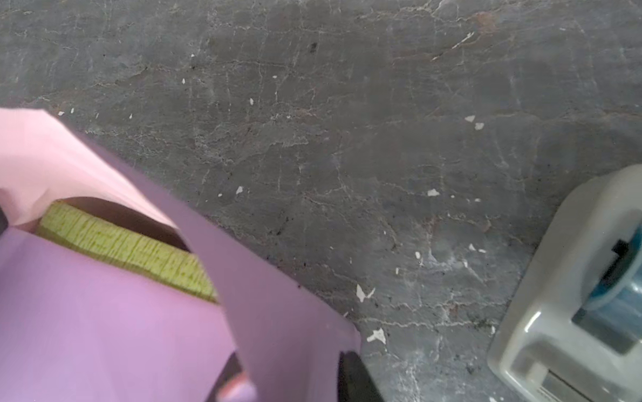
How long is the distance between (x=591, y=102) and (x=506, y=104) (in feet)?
0.152

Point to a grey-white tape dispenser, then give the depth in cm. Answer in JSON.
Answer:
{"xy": [623, 307], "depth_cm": 16.3}

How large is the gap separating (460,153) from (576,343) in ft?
0.364

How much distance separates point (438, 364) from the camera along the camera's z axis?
0.730 ft

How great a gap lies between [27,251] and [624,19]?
1.143ft

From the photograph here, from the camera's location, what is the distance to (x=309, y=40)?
0.286 meters

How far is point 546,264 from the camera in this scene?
0.199m

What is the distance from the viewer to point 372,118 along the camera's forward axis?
260mm

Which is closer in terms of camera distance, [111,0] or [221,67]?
[221,67]

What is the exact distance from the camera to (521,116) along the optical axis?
23.8cm

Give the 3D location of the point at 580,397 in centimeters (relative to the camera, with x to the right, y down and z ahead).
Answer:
(10.9, 7.6, 17.1)

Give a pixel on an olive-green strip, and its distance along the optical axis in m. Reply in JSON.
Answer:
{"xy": [137, 256], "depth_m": 0.133}

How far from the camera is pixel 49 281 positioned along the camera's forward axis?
131mm

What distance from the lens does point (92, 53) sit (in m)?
0.341

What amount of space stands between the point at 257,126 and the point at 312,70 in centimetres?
6.1

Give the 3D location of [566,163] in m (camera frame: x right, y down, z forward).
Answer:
(0.146, -0.022, 0.228)

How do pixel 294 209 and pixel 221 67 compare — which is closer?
pixel 294 209

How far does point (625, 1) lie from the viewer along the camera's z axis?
23.8 cm

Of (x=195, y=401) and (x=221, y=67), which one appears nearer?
(x=195, y=401)
